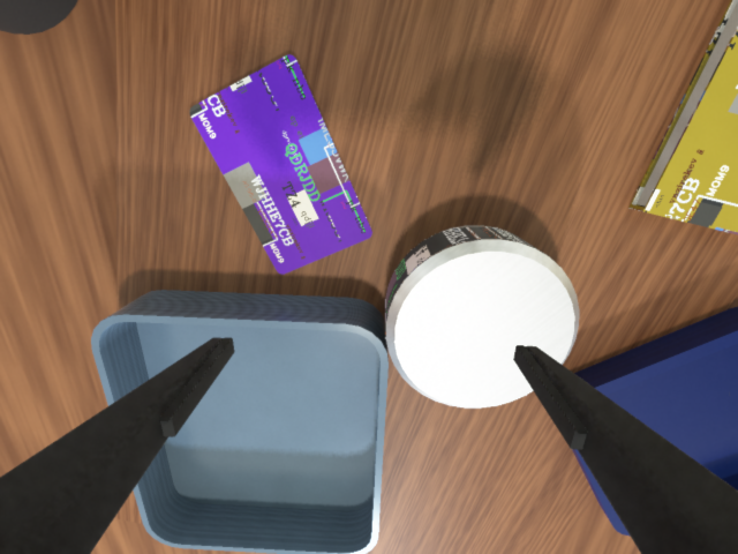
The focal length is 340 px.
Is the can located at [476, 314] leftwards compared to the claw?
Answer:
no
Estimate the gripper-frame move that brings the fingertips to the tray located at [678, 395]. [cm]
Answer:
right: 17.3 centimeters, then down: 8.2 centimeters, then forward: 8.5 centimeters
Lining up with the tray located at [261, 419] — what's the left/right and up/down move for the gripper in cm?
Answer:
left: 6.9 centimeters, then down: 10.6 centimeters
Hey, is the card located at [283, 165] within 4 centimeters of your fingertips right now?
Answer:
no
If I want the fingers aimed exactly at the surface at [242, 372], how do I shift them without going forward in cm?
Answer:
left: 7.6 centimeters, then down: 7.2 centimeters
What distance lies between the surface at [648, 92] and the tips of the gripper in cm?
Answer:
about 16.2 centimeters
